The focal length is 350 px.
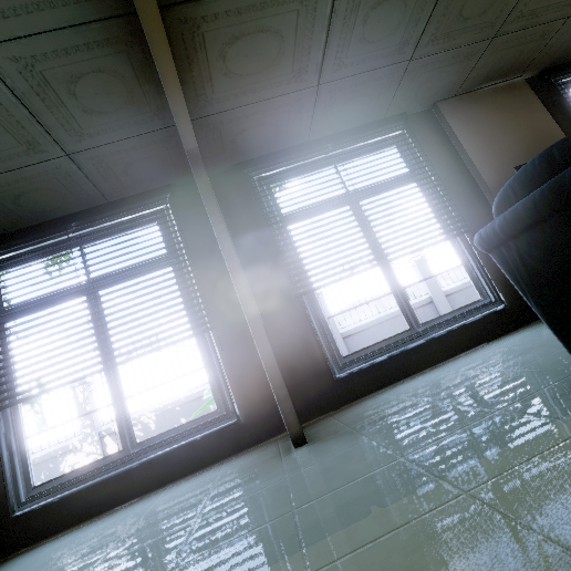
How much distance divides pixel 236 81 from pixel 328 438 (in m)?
2.84

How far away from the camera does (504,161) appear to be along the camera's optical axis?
411cm

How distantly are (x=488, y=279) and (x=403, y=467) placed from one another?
3.03m

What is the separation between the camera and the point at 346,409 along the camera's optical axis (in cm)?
323

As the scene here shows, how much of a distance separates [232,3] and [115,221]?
2.41m

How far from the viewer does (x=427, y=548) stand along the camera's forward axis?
90 centimetres

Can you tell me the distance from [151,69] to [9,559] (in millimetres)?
3908

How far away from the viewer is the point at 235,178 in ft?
13.0

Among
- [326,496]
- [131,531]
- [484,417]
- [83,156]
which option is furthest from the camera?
[83,156]

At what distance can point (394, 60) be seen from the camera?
3.31m

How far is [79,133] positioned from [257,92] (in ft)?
4.95

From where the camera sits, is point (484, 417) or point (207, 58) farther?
point (207, 58)

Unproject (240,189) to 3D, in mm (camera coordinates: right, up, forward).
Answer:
(-505, 1088, 3931)

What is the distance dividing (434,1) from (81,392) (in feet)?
33.7

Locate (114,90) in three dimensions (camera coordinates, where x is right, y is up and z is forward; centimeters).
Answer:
(-125, 143, 251)

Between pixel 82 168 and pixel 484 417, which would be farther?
pixel 82 168

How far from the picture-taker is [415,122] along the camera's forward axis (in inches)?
169

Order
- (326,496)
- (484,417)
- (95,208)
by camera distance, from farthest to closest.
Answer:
(95,208) → (484,417) → (326,496)

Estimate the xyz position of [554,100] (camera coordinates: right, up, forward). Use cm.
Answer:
(354, 244, 452)

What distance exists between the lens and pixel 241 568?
3.93ft

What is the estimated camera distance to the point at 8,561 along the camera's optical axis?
2.84 meters

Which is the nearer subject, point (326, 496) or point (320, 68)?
point (326, 496)

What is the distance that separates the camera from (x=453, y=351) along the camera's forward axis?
3.61 m
